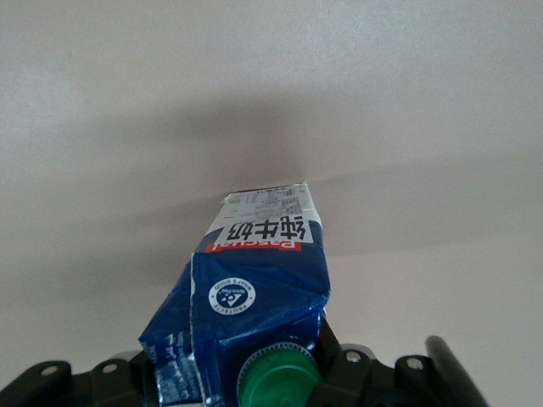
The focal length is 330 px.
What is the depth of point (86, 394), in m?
0.10
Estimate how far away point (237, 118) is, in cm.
27.5
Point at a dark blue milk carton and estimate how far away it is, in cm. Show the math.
Pixel: (248, 300)
Endpoints: (169, 295), (328, 295)
Apparent size = 328 − 169 = 159 px
Actual size ≈ 6.3 cm
Distance from the camera = focal length × actual size ÷ apparent size = 330 × 6.3 ÷ 159 = 13.1 cm
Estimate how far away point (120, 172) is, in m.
0.30
